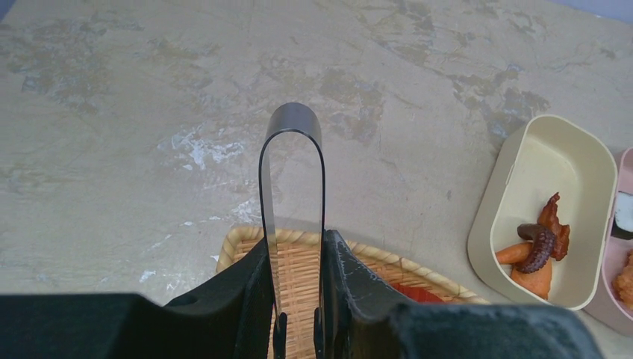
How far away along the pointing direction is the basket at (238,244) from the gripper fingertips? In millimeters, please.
46 mm
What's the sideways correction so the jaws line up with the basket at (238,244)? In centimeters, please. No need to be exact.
Left: 5 cm
